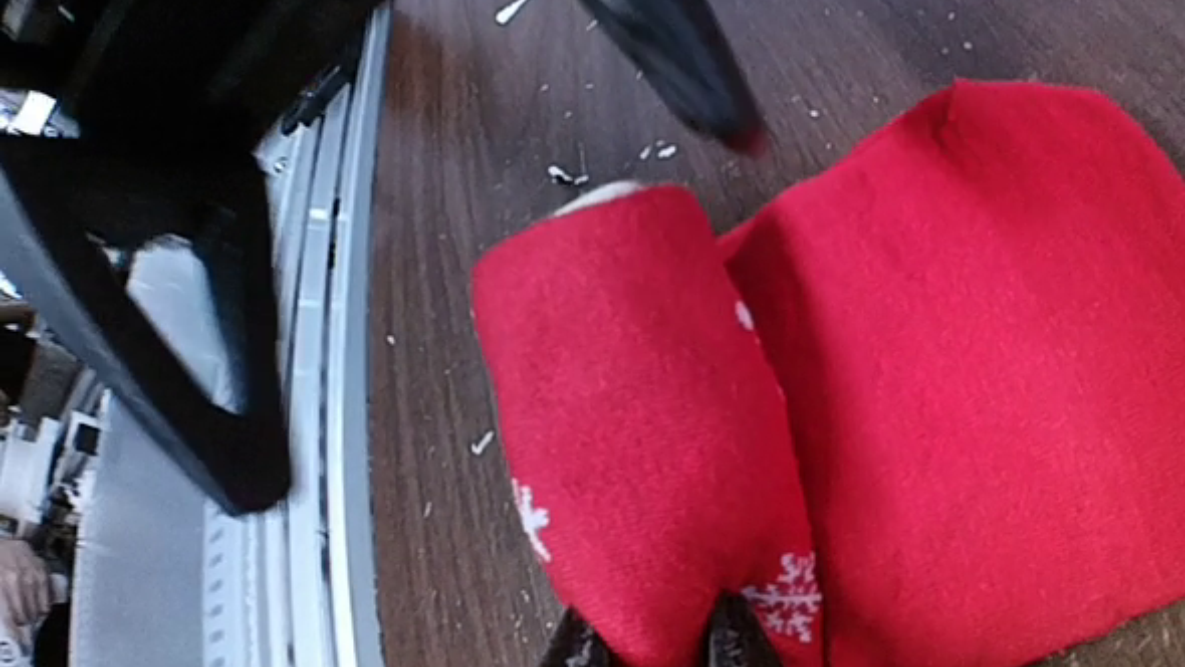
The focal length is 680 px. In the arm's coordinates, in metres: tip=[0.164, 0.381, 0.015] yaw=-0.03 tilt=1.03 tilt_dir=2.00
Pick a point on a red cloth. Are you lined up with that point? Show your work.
Red cloth: pixel (993, 316)
Spot straight below the gripper: (724, 621)
Gap right in the image ≈ 0.053 m
Gap up in the image ≈ 0.039 m
Image right, in the arm's axes = (cos(yaw), sin(yaw)) = (cos(-0.03), sin(-0.03)) = (1.000, -0.030)
Image up, in the arm's axes = (-sin(yaw), cos(yaw)) = (0.030, 1.000)
Move = gap right × image right + gap up × image up = 0.053 × (1.000, -0.030) + 0.039 × (0.030, 1.000) = (0.054, 0.037) m
Goal = tip + move = (0.164, 0.381) + (0.054, 0.037) = (0.218, 0.418) m
Distance to move = √(0.054² + 0.037²) = 0.065 m
Lined up (within 0.02 m)? 0.065 ≥ 0.02, so no
